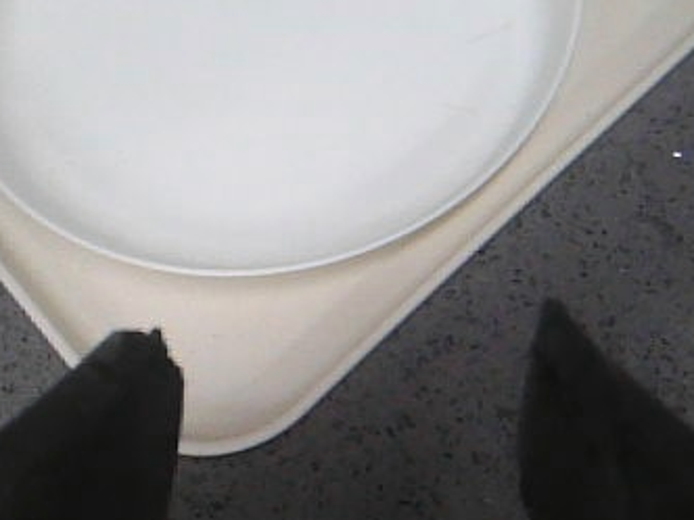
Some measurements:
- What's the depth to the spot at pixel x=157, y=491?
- Approx. 0.116 m.
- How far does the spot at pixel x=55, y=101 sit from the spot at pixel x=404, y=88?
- Approx. 0.102 m.
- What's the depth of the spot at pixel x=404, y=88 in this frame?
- Approx. 0.289 m.
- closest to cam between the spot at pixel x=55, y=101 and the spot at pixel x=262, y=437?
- The spot at pixel x=262, y=437.
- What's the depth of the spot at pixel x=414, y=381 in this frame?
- Approx. 0.262 m.
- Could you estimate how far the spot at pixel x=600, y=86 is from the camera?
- Approx. 0.285 m.
